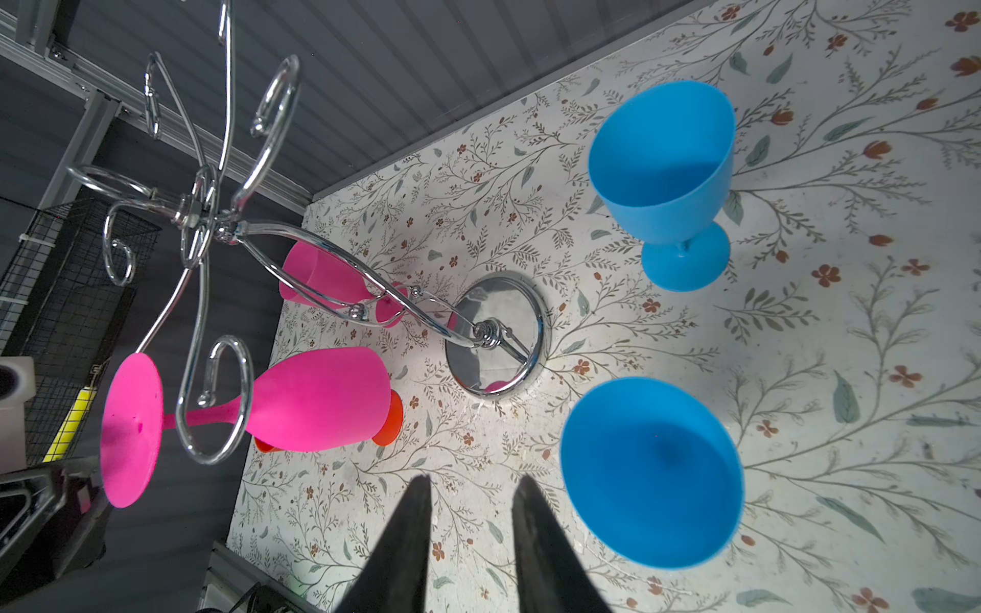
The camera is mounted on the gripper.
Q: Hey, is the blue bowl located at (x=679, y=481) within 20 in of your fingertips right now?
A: yes
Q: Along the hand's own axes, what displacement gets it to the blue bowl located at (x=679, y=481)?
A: right 5.8 in; down 5.1 in; forward 3.9 in
